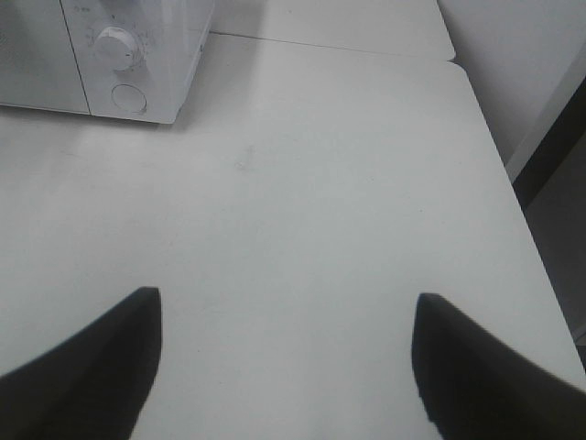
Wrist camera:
Question: Suppose the gripper grabbed at its current spot and missed the round button at [129, 98]; from the camera's view, was the round button at [129, 98] to the right or left of the miss?
Answer: left

Question: Would it be wrong to say the gripper is to the right of the round button at [129, 98] in the wrist camera image?
Answer: no

Question: If this photo were rotated 360 degrees, which side would the microwave at [113, 59] be on, right or left?
Answer: left

Question: Which direction, right or left, would a camera pan that heads toward the microwave at [113, 59]?
Answer: left

